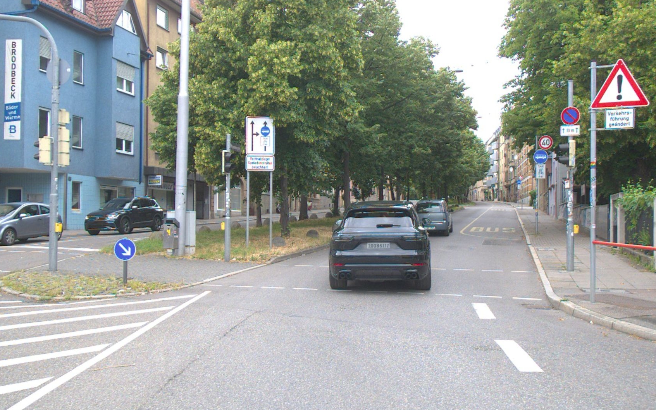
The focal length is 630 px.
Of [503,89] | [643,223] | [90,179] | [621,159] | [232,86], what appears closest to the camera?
[643,223]

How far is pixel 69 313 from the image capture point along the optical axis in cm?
916

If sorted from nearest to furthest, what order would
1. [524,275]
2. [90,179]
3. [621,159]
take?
[524,275], [621,159], [90,179]

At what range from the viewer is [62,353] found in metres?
6.61

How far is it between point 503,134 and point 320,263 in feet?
58.5

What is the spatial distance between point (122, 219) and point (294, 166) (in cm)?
1052

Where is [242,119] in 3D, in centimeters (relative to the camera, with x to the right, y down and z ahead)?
(-266, -255, 1951)

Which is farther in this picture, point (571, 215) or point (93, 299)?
point (571, 215)

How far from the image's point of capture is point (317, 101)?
20355 millimetres

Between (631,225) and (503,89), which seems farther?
(503,89)

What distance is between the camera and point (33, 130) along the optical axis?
29.8 metres

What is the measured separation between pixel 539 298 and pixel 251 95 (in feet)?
38.9

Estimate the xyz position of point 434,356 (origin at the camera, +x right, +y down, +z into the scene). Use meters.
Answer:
(1.16, 1.58, 6.82)

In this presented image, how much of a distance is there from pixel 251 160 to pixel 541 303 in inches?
429

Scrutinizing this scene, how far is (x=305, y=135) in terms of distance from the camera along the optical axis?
20.1 metres

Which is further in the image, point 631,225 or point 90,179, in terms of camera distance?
point 90,179

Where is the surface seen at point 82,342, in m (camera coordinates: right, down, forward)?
(-2.83, 1.51, 7.19)

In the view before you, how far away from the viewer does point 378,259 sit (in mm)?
11106

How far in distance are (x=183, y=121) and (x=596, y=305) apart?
41.5 feet

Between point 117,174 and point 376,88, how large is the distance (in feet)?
48.8

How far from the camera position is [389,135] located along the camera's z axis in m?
28.5

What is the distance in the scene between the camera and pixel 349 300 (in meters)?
10.9

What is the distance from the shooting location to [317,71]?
66.0ft
